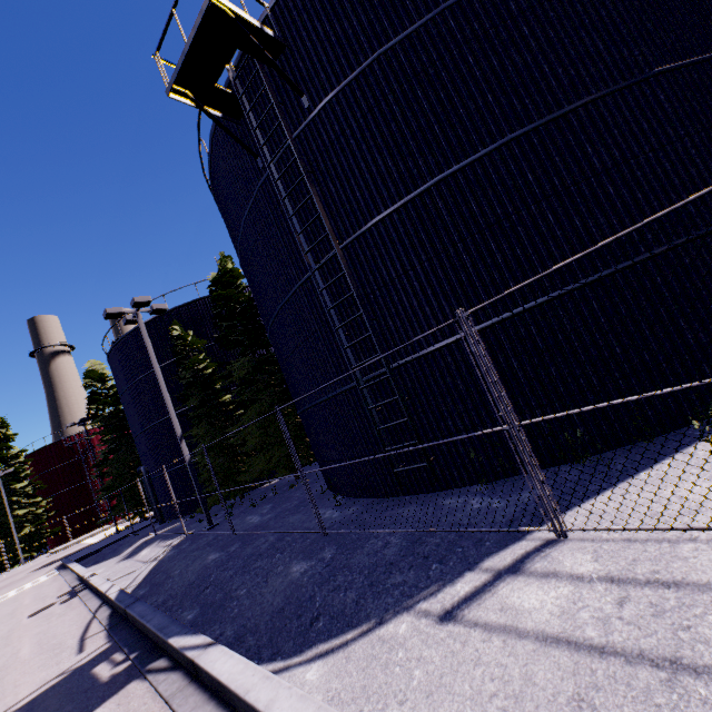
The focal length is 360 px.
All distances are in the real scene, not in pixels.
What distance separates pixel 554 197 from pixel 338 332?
5.13 m

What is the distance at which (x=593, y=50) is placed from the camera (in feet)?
22.1

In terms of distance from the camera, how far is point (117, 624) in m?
8.12

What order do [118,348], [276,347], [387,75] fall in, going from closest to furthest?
[387,75], [276,347], [118,348]

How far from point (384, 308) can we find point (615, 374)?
15.0ft

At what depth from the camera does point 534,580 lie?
13.2 feet

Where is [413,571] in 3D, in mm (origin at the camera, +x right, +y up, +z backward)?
(846, -3179, -5258)

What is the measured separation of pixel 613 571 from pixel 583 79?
26.8 feet

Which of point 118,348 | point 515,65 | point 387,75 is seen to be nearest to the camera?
point 515,65

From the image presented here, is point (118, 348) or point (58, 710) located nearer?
point (58, 710)

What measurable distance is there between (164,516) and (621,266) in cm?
2739

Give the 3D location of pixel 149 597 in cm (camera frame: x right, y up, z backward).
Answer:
(-581, -681, -1002)

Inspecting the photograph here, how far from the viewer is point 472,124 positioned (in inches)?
277

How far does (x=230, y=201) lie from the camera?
39.0 feet

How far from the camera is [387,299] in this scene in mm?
7992

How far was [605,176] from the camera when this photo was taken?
6.51 metres

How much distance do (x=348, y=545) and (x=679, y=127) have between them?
1000 cm

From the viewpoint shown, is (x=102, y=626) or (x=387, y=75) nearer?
(x=387, y=75)

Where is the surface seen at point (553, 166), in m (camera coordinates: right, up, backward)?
(3.70, 3.55, -6.67)

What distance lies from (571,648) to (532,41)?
9.51 metres

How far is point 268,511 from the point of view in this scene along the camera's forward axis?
43.7 feet

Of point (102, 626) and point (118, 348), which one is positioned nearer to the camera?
point (102, 626)

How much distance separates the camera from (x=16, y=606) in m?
15.9
